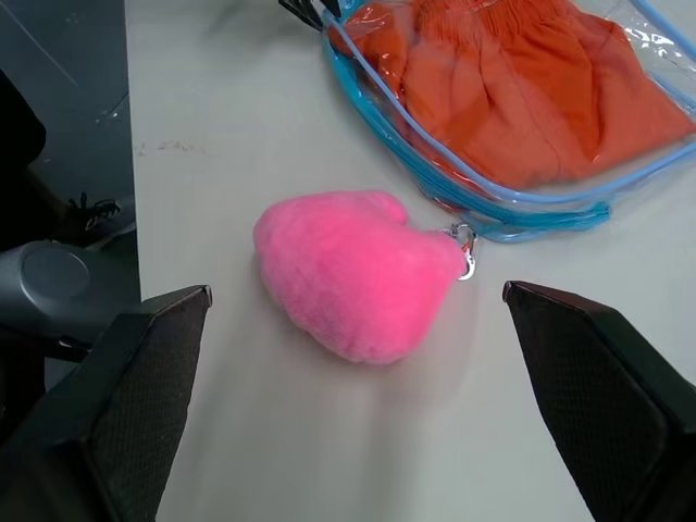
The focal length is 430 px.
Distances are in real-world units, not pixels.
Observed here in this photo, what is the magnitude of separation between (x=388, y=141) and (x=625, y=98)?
0.491 ft

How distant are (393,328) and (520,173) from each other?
0.423ft

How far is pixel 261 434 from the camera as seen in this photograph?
188 mm

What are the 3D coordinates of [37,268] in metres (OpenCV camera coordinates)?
(-0.254, 0.006, 0.354)

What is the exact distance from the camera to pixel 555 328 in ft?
0.27

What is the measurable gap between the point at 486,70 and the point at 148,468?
28.2 cm

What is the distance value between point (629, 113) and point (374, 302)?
0.21m

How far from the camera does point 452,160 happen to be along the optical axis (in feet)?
0.76

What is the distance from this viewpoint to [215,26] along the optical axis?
33.6cm

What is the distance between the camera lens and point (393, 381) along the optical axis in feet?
0.65

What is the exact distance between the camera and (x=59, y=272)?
1.205ft

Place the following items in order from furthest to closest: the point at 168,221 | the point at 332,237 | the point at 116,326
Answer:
the point at 168,221, the point at 332,237, the point at 116,326

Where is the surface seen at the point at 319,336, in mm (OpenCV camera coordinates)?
(-10, 32, 181)

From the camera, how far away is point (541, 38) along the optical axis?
0.906ft

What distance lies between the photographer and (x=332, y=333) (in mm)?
173

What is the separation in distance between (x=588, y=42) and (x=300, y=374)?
0.906 ft

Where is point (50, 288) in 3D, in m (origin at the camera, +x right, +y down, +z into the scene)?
(-0.244, 0.024, 0.356)

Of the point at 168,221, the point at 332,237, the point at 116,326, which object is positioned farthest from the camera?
the point at 168,221

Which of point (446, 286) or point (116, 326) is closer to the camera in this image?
point (116, 326)

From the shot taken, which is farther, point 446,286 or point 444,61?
point 444,61

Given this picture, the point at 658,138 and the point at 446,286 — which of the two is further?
the point at 658,138

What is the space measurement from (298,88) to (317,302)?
18.2 centimetres

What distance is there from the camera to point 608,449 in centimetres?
6.6
